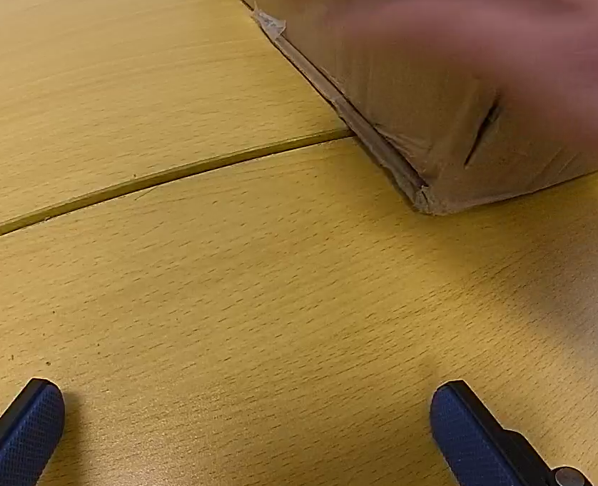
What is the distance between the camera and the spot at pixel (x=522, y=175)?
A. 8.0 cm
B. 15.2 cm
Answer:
B
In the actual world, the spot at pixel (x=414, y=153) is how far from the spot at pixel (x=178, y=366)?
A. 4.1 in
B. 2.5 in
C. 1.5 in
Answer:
A
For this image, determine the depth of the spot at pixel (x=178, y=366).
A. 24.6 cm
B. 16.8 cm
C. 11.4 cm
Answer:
C
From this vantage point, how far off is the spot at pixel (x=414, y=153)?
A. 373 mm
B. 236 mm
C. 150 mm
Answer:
C
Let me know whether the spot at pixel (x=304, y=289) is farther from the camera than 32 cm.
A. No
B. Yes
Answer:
A
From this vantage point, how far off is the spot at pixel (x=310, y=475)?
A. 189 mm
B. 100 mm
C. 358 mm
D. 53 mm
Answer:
B
